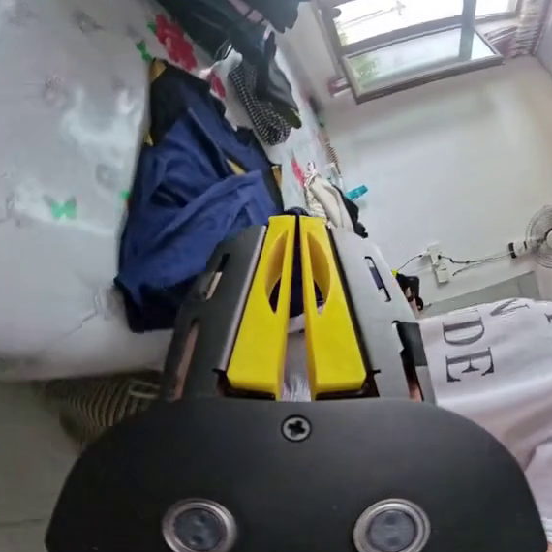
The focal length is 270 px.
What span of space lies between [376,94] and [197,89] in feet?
7.042

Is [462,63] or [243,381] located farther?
[462,63]

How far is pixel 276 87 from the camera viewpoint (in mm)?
723

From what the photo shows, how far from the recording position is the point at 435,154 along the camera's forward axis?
6.697 ft

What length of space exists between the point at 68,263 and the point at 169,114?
31.5 cm

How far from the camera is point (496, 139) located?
1735 millimetres

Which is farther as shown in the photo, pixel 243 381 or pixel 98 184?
pixel 98 184

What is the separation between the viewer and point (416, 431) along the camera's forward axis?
50 millimetres

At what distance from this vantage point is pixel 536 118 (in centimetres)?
149.4

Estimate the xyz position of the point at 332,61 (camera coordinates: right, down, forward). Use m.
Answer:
(0.498, -1.954, 1.960)

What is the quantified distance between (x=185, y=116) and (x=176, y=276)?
32.1 centimetres

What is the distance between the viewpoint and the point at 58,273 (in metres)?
0.231

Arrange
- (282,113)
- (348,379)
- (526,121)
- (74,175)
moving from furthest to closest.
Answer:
(526,121) → (282,113) → (74,175) → (348,379)

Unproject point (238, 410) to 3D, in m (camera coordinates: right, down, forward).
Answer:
(-0.008, 0.030, 0.058)

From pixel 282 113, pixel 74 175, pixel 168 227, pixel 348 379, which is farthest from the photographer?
pixel 282 113

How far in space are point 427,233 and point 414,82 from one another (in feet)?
4.615

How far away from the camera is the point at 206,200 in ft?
1.606

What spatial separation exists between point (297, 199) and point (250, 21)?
0.700 m

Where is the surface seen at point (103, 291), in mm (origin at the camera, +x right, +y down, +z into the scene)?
(-195, 25, 279)

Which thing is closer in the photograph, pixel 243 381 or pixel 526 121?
pixel 243 381

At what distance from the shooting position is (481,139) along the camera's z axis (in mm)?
1806

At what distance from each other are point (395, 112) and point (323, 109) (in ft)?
2.568

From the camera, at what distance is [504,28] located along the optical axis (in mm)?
1247
